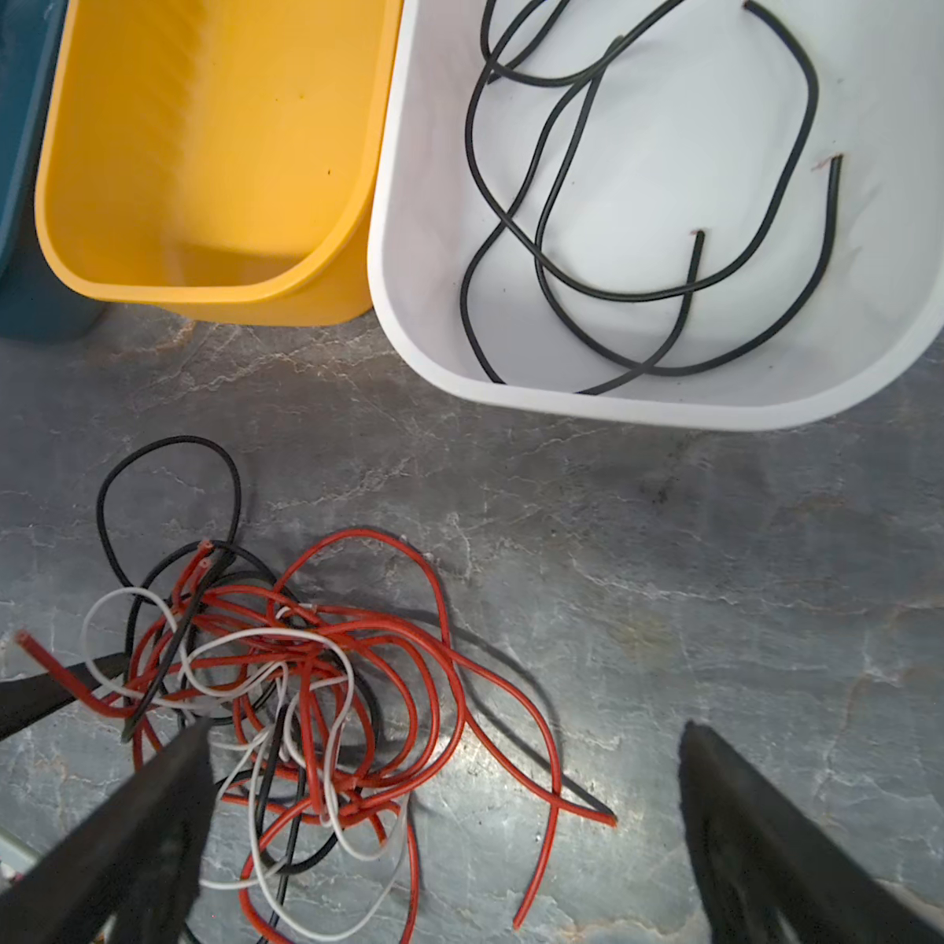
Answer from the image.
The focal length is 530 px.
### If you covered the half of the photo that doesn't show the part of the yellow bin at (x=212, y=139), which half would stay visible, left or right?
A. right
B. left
B

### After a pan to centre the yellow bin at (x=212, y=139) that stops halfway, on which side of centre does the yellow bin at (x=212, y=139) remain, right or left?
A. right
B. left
B

